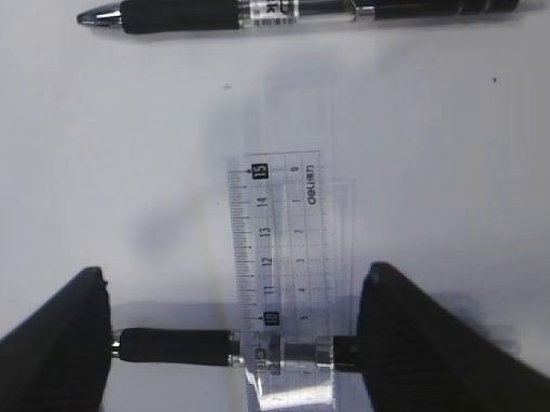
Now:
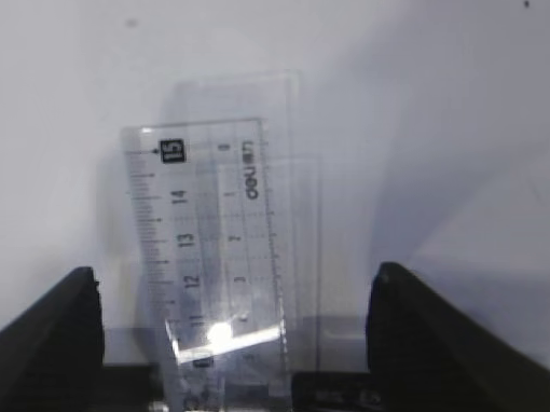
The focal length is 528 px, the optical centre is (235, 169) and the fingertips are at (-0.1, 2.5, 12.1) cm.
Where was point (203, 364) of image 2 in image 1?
[271, 322]
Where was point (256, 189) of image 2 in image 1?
[314, 197]
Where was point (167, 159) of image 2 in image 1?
[256, 176]
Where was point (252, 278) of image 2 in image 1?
[309, 259]
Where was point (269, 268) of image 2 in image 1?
[320, 252]
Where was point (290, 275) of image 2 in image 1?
[332, 263]
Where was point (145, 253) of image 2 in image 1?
[235, 241]
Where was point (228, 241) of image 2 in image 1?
[293, 232]
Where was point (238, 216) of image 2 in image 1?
[301, 216]
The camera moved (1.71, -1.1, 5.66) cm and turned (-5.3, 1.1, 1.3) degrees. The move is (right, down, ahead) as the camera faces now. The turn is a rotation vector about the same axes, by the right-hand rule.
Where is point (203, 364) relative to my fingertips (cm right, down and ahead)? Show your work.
Match in image 1: (271, 322)
Lens distortion: small
Without the rotation = (271, 322) rotated by (5.3, -1.1, -1.3) degrees = (263, 269)
Disparity in y = 269 - 364 = -95 px
Pixels from centre = 269 - 169 = 100 px
Depth = (focal length · move down - pixels from centre · move ahead) / disparity = (528 · (-1.1) - 100 · 5.66) / (-95) = (-580.8 - 566) / (-95) = -1146.8 / (-95) = 12.1 cm
Right of the camera = (x - centre x) · depth / focal length = (203 - 235) · 12.1 / 528 = -0.7 cm
Down from the camera = (y - centre y) · depth / focal length = (364 - 169) · 12.1 / 528 = 4.5 cm
From the fingertips = (right, down, depth) - fingertips = (-0.7, 4.5, 12.1) - (-0.1, 2.5, 12.1) = (-0.6, 2.0, 0.0) cm
Between the fingers? maybe
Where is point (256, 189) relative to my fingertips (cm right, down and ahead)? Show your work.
Match in image 1: (314, 197)
Lens distortion: small
Without the rotation = (314, 197) rotated by (5.3, -1.1, -1.3) degrees = (304, 146)
Disparity in x = 304 - 256 = 48 px
Pixels from centre = 304 - 235 = 69 px
Depth = (focal length · move right - pixels from centre · move ahead) / disparity = (528 · 1.71 - 69 · 5.66) / 48 = (902.88 - 390.54) / 48 = 512.34 / 48 = 10.7 cm
Right of the camera = (x - centre x) · depth / focal length = (256 - 235) · 10.7 / 528 = 0.4 cm
Down from the camera = (y - centre y) · depth / focal length = (189 - 169) · 10.7 / 528 = 0.4 cm
From the fingertips = (right, down, depth) - fingertips = (0.4, 0.4, 10.7) - (-0.1, 2.5, 12.1) = (0.5, -2.1, -1.4) cm
Between the fingers? no
